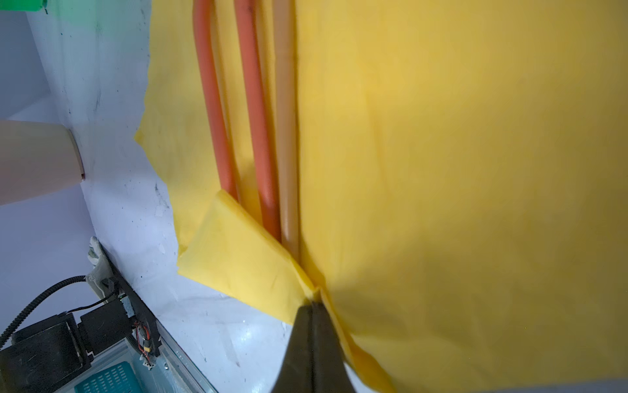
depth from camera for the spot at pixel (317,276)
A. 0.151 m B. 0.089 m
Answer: B
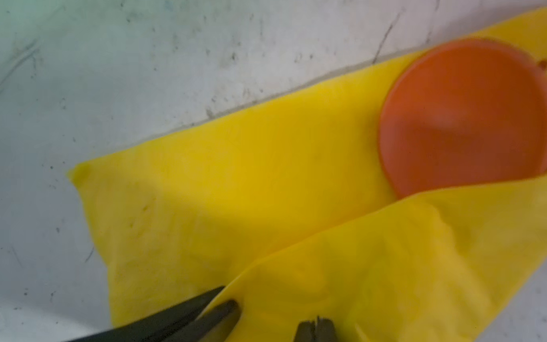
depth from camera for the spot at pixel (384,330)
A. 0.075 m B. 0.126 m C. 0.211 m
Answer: A
